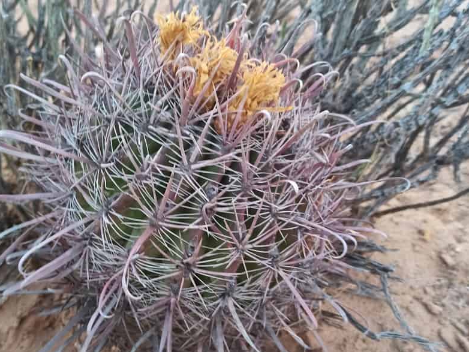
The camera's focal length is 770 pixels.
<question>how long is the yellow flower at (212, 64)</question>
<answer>Approximately 4.5 centimeters</answer>
